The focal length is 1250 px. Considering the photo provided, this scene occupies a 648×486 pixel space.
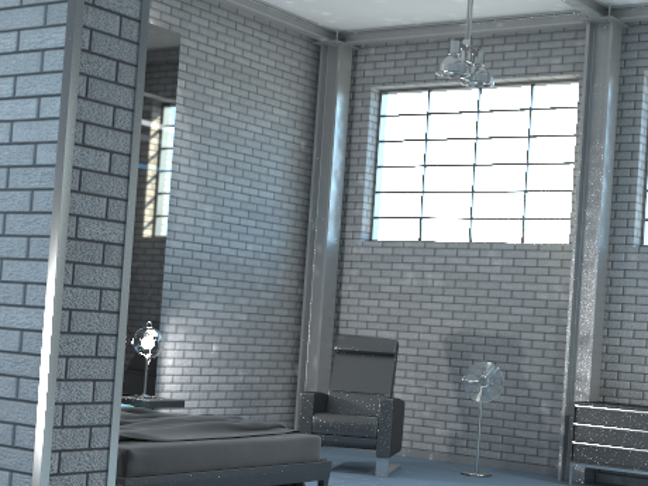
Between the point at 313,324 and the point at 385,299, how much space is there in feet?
2.48

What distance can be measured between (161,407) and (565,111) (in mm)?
4441

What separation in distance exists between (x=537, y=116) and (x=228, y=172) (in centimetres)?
283

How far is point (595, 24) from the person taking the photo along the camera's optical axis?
34.7 ft

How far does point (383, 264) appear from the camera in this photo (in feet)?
39.0

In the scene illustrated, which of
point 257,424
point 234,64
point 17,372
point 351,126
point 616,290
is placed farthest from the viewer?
point 351,126

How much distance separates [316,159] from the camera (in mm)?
12137

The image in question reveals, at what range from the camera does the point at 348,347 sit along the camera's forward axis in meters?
10.6

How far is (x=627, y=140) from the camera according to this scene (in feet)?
34.6

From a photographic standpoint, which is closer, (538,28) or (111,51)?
(111,51)

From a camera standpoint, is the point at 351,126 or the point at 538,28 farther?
the point at 351,126

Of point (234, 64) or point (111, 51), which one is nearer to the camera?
point (111, 51)

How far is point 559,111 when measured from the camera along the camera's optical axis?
11.2m

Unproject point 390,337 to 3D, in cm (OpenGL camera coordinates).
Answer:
(63, -89, -1177)

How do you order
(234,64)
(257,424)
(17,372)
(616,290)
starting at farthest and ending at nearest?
(234,64) > (616,290) > (257,424) > (17,372)

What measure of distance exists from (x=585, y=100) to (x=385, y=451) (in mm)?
3397

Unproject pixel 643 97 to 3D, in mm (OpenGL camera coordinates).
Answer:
(2701, 1229, -10503)

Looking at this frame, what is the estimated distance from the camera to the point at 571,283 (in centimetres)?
1039

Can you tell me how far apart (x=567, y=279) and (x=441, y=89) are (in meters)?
2.32

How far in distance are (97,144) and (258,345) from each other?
25.6ft

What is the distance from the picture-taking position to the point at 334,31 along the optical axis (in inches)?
477

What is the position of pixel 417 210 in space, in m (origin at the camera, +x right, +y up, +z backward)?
(0.90, 0.31, -11.96)

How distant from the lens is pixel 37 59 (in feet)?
12.9
